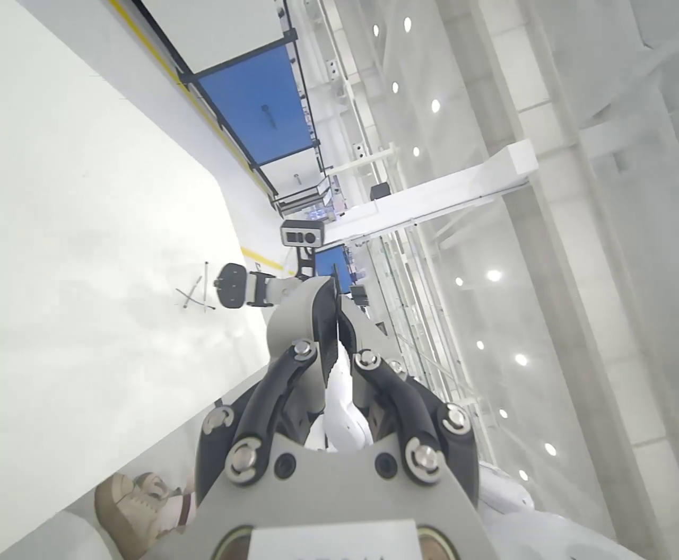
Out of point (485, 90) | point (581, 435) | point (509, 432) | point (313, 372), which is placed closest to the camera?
point (313, 372)

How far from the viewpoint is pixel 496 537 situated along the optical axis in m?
0.25

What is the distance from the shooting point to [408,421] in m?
0.07

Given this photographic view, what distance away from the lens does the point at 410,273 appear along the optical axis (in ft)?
17.21

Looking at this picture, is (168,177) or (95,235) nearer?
(95,235)

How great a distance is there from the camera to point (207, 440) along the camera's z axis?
0.221 feet

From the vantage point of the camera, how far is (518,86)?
2.56 meters

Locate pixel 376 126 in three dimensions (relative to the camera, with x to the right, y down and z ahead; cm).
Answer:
(79.0, -337.4, 471.5)

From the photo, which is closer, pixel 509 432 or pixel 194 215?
pixel 194 215

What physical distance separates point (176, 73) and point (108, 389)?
2797 millimetres

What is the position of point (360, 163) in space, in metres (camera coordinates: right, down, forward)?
(0.462, -2.502, 4.482)

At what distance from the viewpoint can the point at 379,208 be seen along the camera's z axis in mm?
3566

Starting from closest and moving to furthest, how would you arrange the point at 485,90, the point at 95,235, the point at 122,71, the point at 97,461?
1. the point at 97,461
2. the point at 95,235
3. the point at 122,71
4. the point at 485,90

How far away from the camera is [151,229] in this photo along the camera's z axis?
1.332ft

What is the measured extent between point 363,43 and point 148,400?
6.44 meters

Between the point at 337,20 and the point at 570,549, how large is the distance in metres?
6.68

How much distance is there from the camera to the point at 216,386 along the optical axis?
43.4 centimetres

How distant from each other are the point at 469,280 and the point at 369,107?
12.757 feet

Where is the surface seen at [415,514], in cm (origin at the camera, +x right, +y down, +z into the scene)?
(1.7, 4.9, 5.3)

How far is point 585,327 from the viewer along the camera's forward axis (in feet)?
8.39

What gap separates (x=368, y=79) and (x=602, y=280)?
5.05 meters

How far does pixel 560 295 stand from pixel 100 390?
3.98m
